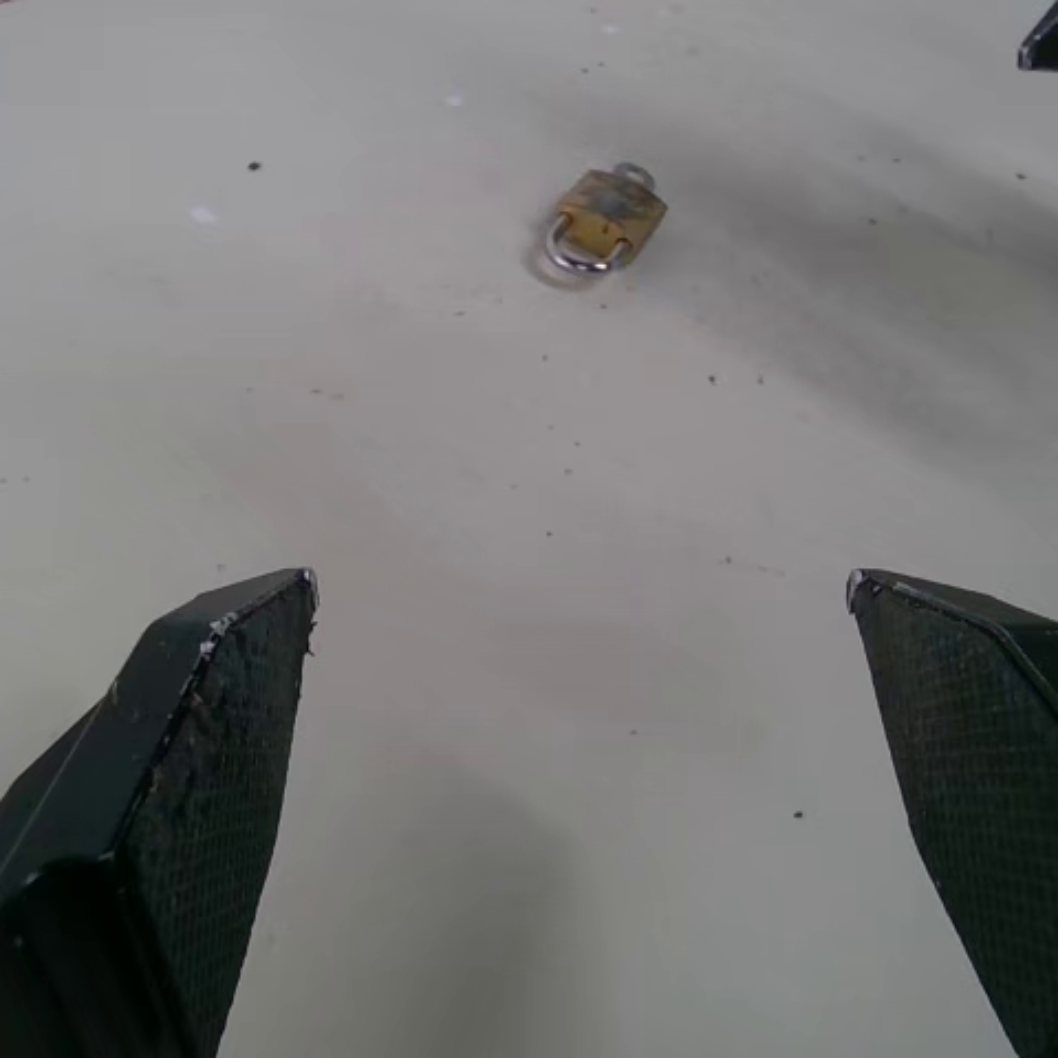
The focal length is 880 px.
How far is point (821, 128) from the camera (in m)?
0.283
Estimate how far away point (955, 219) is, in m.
0.270
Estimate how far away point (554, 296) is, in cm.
20.2
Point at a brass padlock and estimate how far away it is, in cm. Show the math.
Pixel: (613, 210)
Opposite edges: (571, 189), (636, 254)
Span in the image = √((636 - 571)² + (254 - 189)²) = 92 px
Physical span ≈ 2.4 cm
Distance from the camera = focal length · physical span / span in the image = 880 · 2.4 / 92 = 23.0 cm
